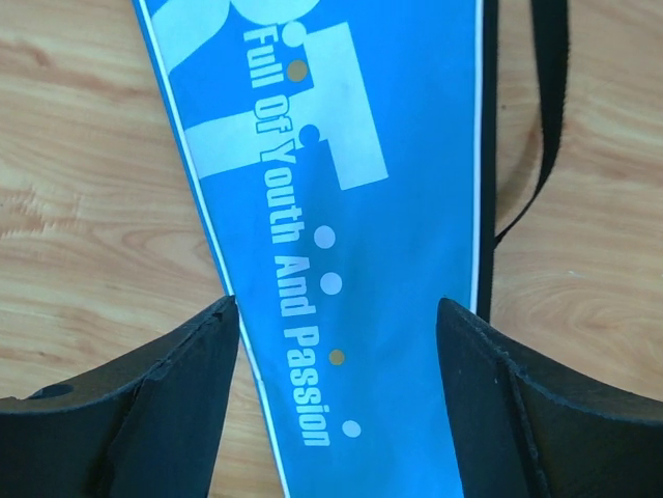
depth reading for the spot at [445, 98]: 21.4cm
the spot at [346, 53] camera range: 22.6cm
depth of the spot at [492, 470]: 9.3cm
